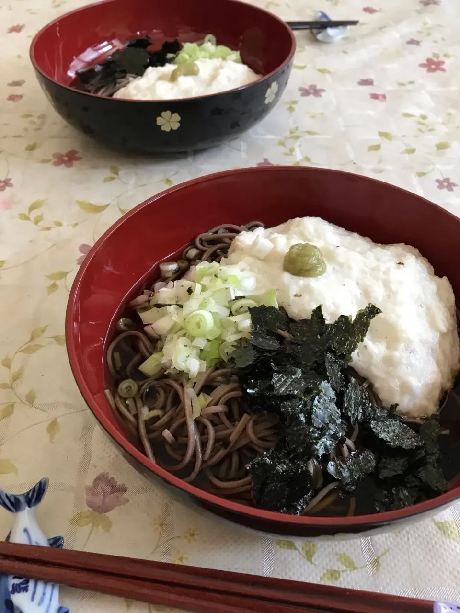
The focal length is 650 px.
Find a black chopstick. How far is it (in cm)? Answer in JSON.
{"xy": [319, 24], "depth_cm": 46.5}
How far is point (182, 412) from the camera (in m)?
0.25
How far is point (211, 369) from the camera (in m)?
0.25
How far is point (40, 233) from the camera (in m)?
0.33
